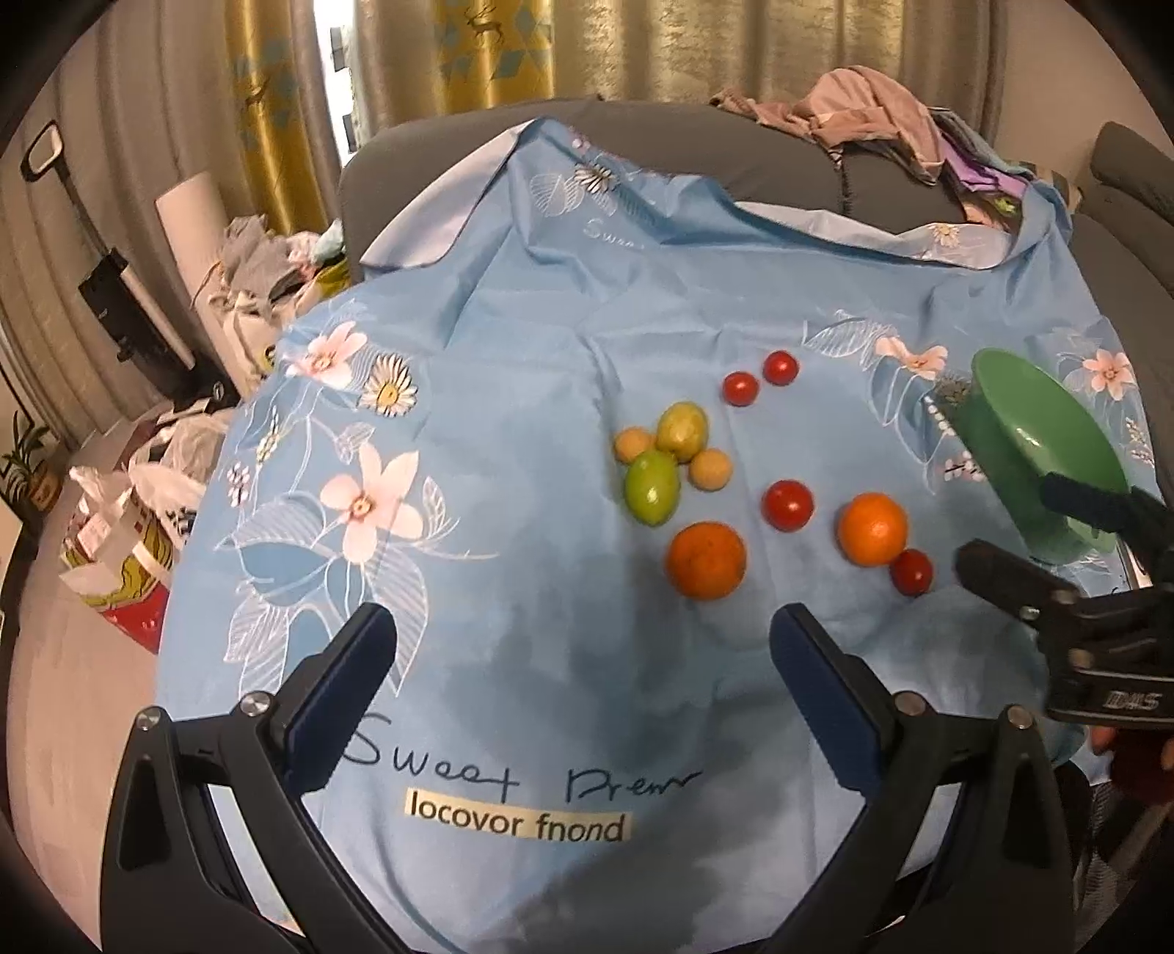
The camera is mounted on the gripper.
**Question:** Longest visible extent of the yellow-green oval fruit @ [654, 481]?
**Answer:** 4.5 cm.

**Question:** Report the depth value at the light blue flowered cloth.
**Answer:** 17.6 cm.

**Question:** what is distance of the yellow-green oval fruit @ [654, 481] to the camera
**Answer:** 25.3 cm.

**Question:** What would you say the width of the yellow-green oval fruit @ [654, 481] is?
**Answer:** 3.2 cm.

